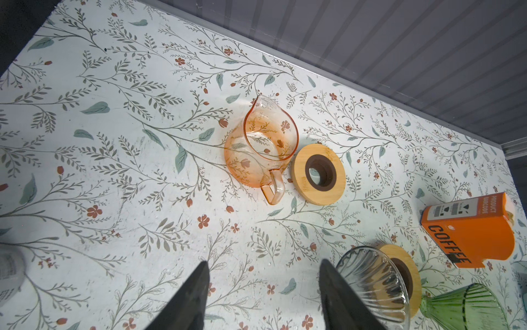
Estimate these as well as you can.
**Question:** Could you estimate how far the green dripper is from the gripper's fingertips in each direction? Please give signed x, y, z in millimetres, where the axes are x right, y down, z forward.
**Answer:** (270, 139, 154)

